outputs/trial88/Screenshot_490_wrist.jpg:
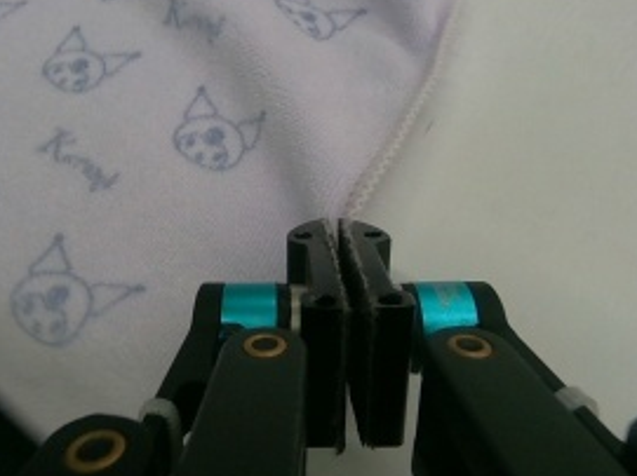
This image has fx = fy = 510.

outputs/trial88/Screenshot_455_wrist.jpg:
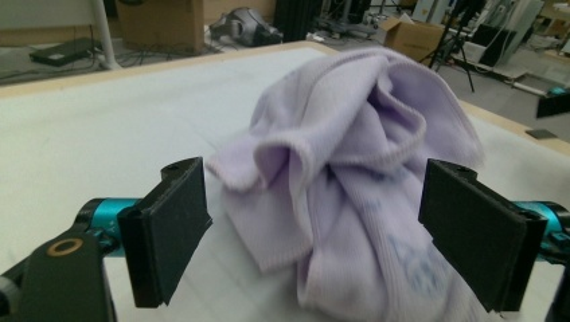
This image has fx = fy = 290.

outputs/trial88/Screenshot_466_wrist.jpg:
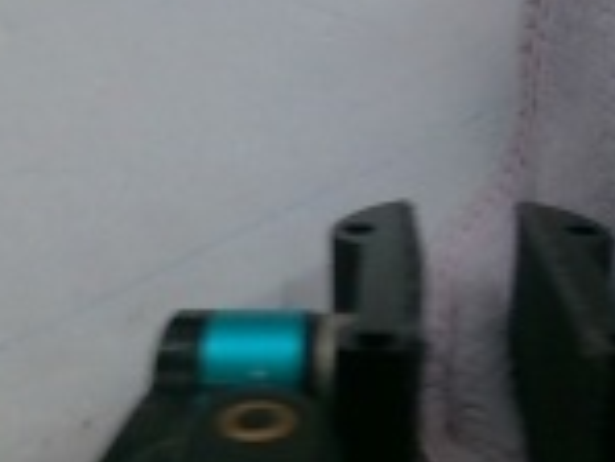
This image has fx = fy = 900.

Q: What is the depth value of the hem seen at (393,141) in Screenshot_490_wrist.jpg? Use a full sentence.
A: In camera coordinates, the hem seen at (393,141) in Screenshot_490_wrist.jpg has a depth of 5 inches.
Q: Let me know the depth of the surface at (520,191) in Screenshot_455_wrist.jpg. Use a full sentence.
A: The distance from the camera to the surface at (520,191) in Screenshot_455_wrist.jpg comes out to 11 inches.
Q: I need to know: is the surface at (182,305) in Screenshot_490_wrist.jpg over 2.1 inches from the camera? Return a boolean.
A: True
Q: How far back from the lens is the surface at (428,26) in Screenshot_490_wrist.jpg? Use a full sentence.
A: From where the picture was taken, the surface at (428,26) in Screenshot_490_wrist.jpg is about 6 inches away.
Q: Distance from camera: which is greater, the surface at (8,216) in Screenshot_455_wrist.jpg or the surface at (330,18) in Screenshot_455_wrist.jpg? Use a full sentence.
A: Comparing the surface at (8,216) in Screenshot_455_wrist.jpg with the surface at (330,18) in Screenshot_455_wrist.jpg, the object at greater depth is the surface at (330,18) in Screenshot_455_wrist.jpg.
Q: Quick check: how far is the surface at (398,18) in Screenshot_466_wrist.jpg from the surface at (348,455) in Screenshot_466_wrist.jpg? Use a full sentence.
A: A string stretched from the surface at (398,18) in Screenshot_466_wrist.jpg to the surface at (348,455) in Screenshot_466_wrist.jpg would measure 3 inches.
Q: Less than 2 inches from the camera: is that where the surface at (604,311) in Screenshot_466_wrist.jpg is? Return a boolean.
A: False
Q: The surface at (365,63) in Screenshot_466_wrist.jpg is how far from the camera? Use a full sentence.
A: The depth of the surface at (365,63) in Screenshot_466_wrist.jpg is 5 inches.
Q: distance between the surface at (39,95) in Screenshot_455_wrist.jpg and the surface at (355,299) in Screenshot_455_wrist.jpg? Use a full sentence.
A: Taking depth into account, the surface at (39,95) in Screenshot_455_wrist.jpg and the surface at (355,299) in Screenshot_455_wrist.jpg are 13 inches apart.
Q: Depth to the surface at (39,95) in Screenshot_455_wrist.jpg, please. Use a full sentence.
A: Along the camera's viewing axis, the surface at (39,95) in Screenshot_455_wrist.jpg is 11 inches out.
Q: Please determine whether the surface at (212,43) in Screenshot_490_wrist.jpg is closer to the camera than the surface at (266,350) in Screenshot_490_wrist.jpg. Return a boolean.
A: False
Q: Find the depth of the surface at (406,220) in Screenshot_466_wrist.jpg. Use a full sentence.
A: Looking through the camera, the surface at (406,220) in Screenshot_466_wrist.jpg is about 4 inches away.
